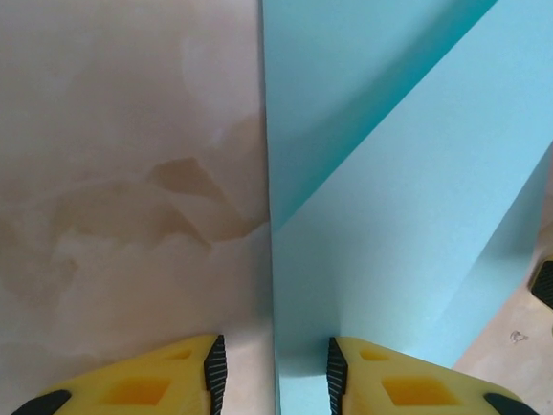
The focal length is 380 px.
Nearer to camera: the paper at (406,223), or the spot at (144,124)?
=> spot at (144,124)
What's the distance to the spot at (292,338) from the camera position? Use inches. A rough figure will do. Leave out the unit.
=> 4
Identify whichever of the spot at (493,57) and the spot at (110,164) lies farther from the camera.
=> spot at (493,57)
